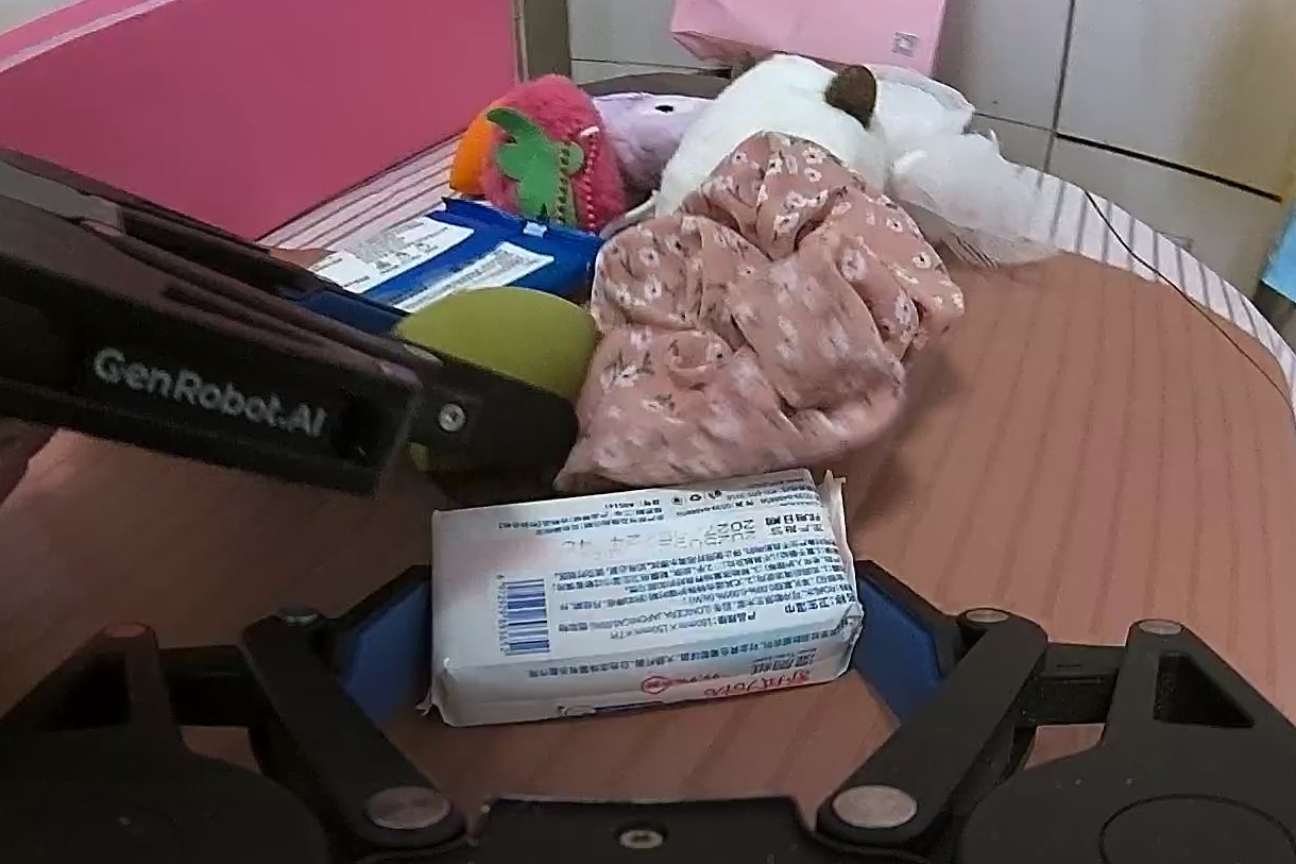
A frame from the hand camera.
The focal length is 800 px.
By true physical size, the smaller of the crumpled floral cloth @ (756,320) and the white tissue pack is the white tissue pack.
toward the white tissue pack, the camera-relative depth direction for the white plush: closer
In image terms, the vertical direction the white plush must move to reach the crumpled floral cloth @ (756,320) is down.
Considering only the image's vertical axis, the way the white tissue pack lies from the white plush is down.
